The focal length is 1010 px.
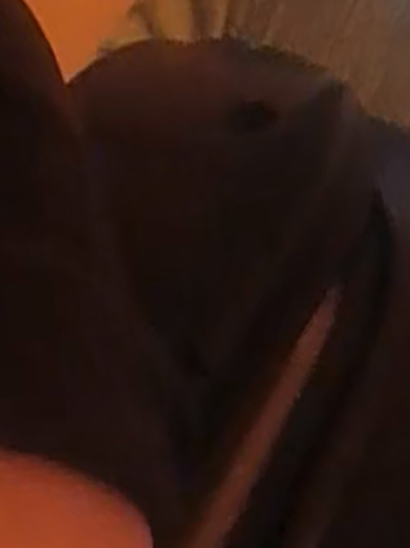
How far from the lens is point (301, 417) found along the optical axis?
21.2 centimetres

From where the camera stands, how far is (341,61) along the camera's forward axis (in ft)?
1.093

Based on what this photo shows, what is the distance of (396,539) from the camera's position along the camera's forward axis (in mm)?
200

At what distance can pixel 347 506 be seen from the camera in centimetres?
20.3

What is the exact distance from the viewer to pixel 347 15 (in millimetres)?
344

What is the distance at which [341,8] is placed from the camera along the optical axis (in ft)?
1.132

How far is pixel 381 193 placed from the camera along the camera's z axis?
0.827ft
